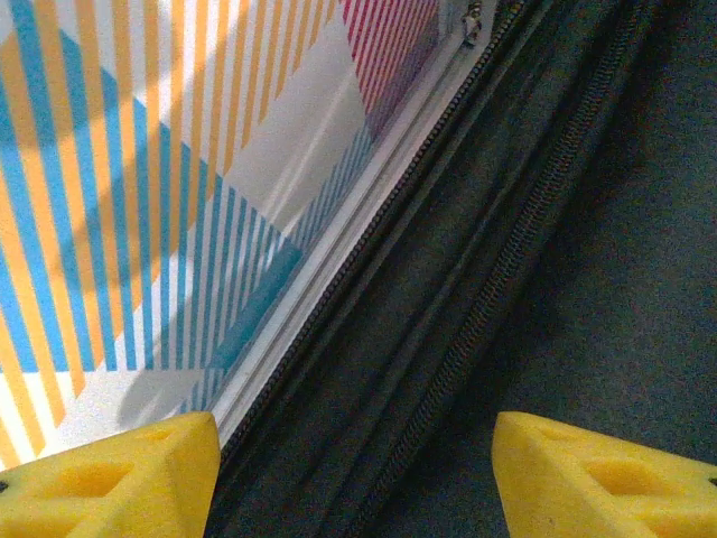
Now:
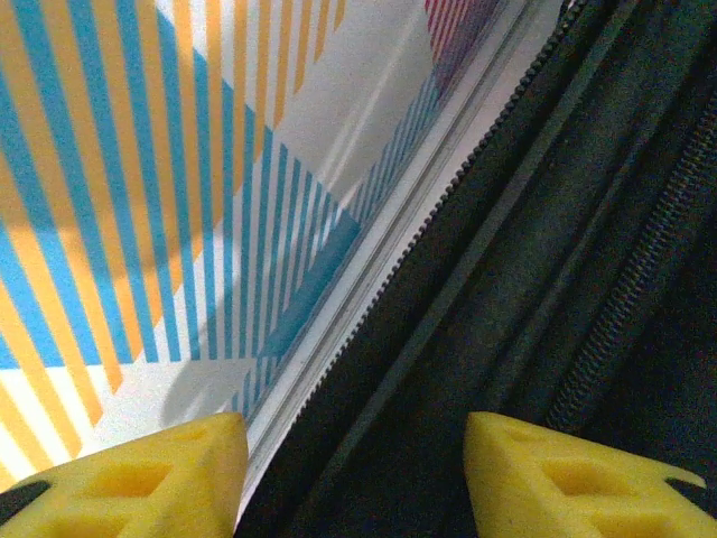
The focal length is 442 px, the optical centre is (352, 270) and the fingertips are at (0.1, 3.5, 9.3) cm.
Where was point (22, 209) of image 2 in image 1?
[17, 235]
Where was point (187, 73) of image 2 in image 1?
[154, 140]
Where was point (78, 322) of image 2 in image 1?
[53, 333]
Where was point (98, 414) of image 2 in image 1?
[61, 416]
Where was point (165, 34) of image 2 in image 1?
[138, 115]
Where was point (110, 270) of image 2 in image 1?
[82, 288]
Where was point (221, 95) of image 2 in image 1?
[180, 153]
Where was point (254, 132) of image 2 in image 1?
[207, 179]
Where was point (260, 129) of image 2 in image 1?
[212, 176]
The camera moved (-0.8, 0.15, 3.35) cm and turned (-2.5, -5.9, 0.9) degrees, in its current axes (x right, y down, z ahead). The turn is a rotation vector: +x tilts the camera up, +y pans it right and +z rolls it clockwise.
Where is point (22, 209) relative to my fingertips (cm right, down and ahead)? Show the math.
Same point in image 1: (17, 235)
Lens distortion: small
Corrected for the turn = (17, 235) rotated by (2.5, 5.9, -0.9) degrees = (82, 223)
Disparity in x = 82 - 22 = 60 px
Pixels from centre = 82 - 352 = -270 px
Depth = (focal length · move right - pixels from centre · move ahead) / disparity = (442 · (-0.8) - (-270) · 3.35) / 60 = (-353.6 - (-904.5)) / 60 = 550.9 / 60 = 9.2 cm
Right of the camera = (x - centre x) · depth / focal length = (22 - 352) · 9.2 / 442 = -6.9 cm
Down from the camera = (y - centre y) · depth / focal length = (209 - 270) · 9.2 / 442 = -1.3 cm
Offset = (right, down, depth) - fingertips = (-6.9, -1.3, 9.2) - (0.1, 3.5, 9.3) = (-7.0, -4.8, -0.1) cm
Is that point where the fingertips would close? no
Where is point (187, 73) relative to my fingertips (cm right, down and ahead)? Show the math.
Same point in image 1: (154, 140)
Lens distortion: small
Corrected for the turn = (154, 140) rotated by (2.5, 5.9, -0.9) degrees = (202, 127)
Disparity in y = 127 - 73 = 54 px
Pixels from centre = 127 - 270 = -143 px
Depth = (focal length · move down - pixels from centre · move ahead) / disparity = (442 · 0.15 - (-143) · 3.35) / 54 = (66.3 - (-479.05)) / 54 = 545.35 / 54 = 10.1 cm
Right of the camera = (x - centre x) · depth / focal length = (187 - 352) · 10.1 / 442 = -3.8 cm
Down from the camera = (y - centre y) · depth / focal length = (73 - 270) · 10.1 / 442 = -4.5 cm
Offset = (right, down, depth) - fingertips = (-3.8, -4.5, 10.1) - (0.1, 3.5, 9.3) = (-3.9, -8.0, 0.8) cm
Is that point where the fingertips would close? no
